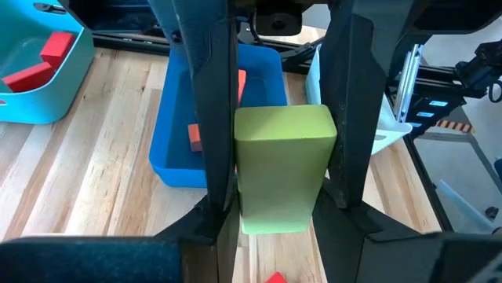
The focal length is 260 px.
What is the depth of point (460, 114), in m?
2.034
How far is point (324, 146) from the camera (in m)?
0.078
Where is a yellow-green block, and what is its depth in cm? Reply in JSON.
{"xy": [285, 134], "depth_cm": 7.6}
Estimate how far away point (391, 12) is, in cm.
6.6
